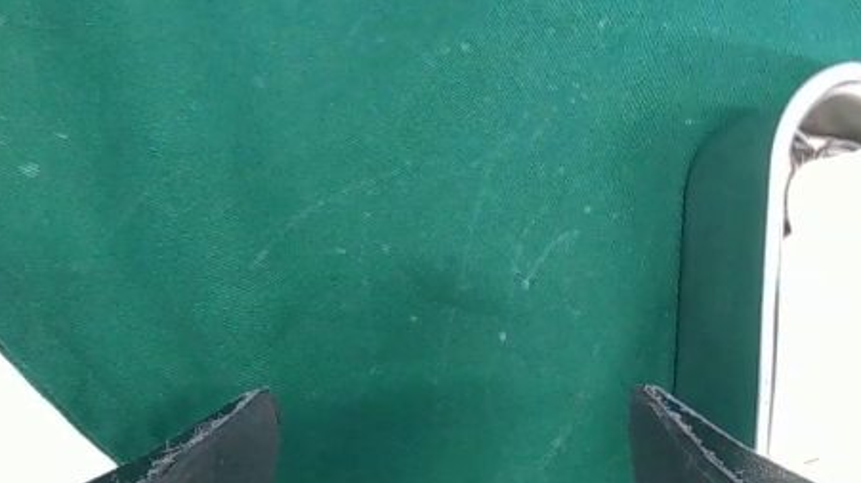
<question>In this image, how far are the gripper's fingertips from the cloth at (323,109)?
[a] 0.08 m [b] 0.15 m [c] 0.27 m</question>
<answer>[a] 0.08 m</answer>
